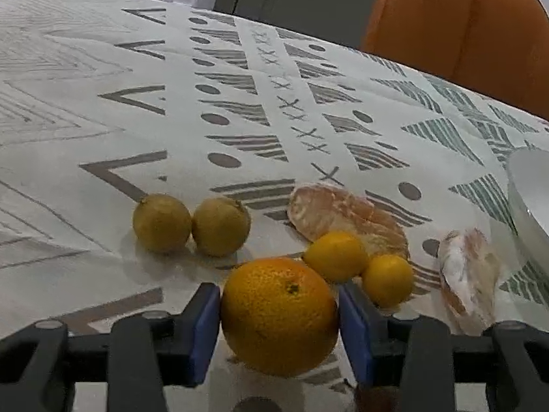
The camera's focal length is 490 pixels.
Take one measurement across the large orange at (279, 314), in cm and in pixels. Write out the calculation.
Real size ≈ 3.6 cm
Edge pixels: (279, 257), (279, 375)
Apparent size = 375 - 257 = 118 px
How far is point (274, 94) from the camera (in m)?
0.365
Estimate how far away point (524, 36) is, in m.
0.829
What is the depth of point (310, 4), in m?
1.669
